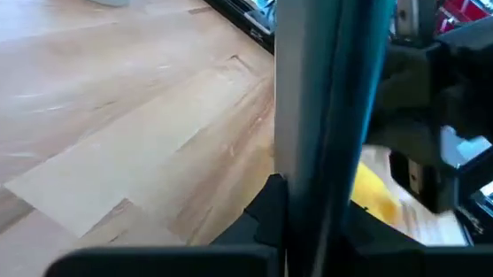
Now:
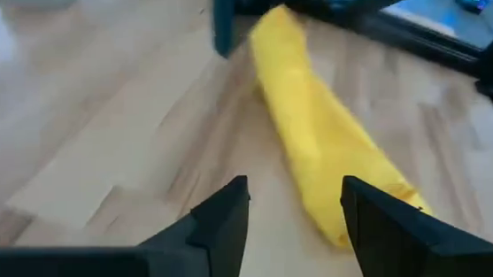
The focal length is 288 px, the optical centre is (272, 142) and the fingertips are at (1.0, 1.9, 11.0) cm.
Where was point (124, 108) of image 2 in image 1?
[147, 122]
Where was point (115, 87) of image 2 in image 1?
[144, 98]
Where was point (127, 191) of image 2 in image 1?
[136, 208]
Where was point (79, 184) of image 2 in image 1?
[88, 185]
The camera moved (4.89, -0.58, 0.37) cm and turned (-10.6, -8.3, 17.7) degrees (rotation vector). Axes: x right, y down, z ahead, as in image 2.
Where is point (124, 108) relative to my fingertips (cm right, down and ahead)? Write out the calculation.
Match in image 1: (147, 122)
Lens distortion: small
Corrected for the turn = (147, 122) rotated by (10.6, 8.3, -17.7) degrees = (184, 102)
Parallax in x = 184 - 124 = 60 px
Pixels from centre = 184 - 272 = -88 px
Depth = (focal length · move right - pixels from centre · move ahead) / parallax = (288 · 4.89 - (-88) · 0.37) / 60 = (1408.32 - (-32.56)) / 60 = 1440.88 / 60 = 24.0 cm
Right of the camera = (x - centre x) · depth / focal length = (124 - 272) · 24.0 / 288 = -12.3 cm
Down from the camera = (y - centre y) · depth / focal length = (108 - 142) · 24.0 / 288 = -2.8 cm
Offset = (right, down, depth) - fingertips = (-12.3, -2.8, 24.0) - (1.0, 1.9, 11.0) = (-13.3, -4.7, 13.0) cm
Between the fingers? no
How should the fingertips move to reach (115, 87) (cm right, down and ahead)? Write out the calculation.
Match in image 1: (144, 98)
Lens distortion: small
Corrected for the turn = (144, 98) rotated by (10.6, 8.3, -17.7) degrees = (172, 81)
Parallax in x = 172 - 115 = 57 px
Pixels from centre = 172 - 272 = -100 px
Depth = (focal length · move right - pixels from centre · move ahead) / parallax = (288 · 4.89 - (-100) · 0.37) / 57 = (1408.32 - (-37)) / 57 = 1445.32 / 57 = 25.4 cm
Right of the camera ≈ -14.0 cm
Down from the camera ≈ -4.9 cm
Offset = (right, down, depth) - fingertips = (-14.0, -4.9, 25.4) - (1.0, 1.9, 11.0) = (-15.0, -6.8, 14.4) cm
Between the fingers? no
